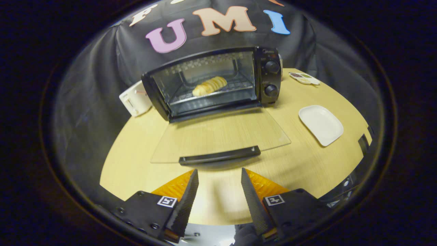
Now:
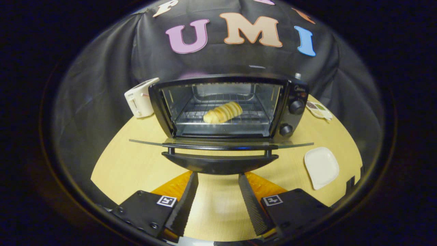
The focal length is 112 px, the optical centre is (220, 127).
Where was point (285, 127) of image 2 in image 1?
[268, 86]
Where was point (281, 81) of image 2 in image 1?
[250, 48]
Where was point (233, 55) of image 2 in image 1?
[212, 45]
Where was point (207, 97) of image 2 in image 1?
[195, 82]
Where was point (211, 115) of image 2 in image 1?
[199, 88]
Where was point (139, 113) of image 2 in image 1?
[136, 111]
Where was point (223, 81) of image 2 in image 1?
[201, 56]
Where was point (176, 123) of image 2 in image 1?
[170, 104]
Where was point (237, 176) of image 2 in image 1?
[235, 139]
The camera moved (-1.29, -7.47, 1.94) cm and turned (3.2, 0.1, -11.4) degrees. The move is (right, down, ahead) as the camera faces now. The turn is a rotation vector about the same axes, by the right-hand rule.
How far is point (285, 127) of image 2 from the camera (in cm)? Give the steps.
Match in image 1: (268, 86)
Lens distortion: too large to triangulate
Depth ≈ 24.4 cm
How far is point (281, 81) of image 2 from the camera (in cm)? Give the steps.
Match in image 1: (250, 48)
Lens distortion: too large to triangulate
Depth ≈ 17.2 cm
